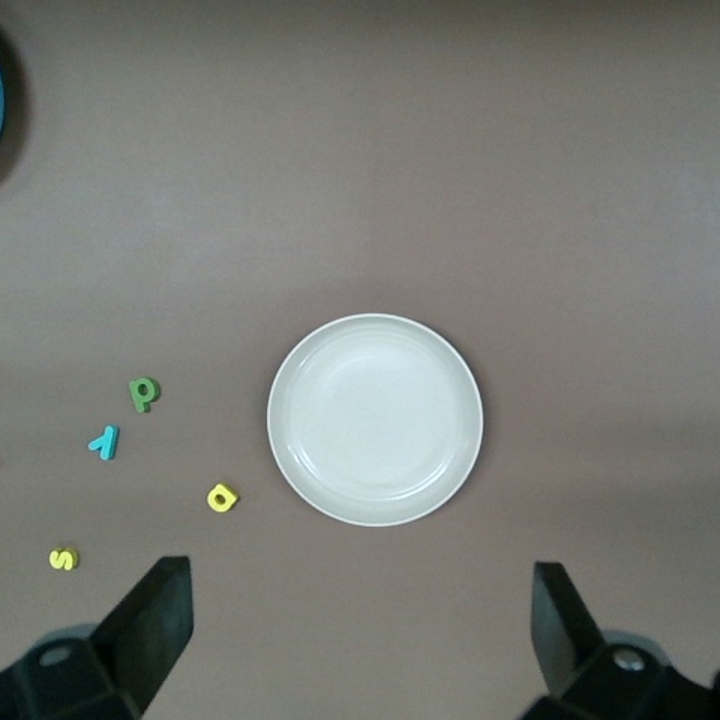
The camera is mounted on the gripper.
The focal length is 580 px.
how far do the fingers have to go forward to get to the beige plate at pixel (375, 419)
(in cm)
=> About 38.6 centimeters.
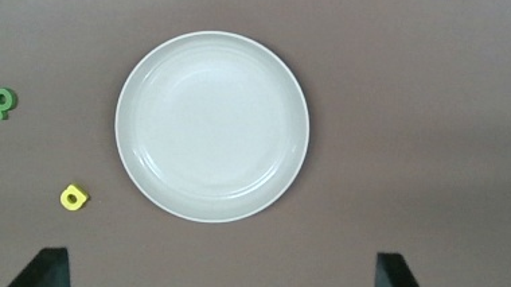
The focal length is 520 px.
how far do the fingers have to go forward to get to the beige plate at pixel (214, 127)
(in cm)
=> About 38.5 centimeters.
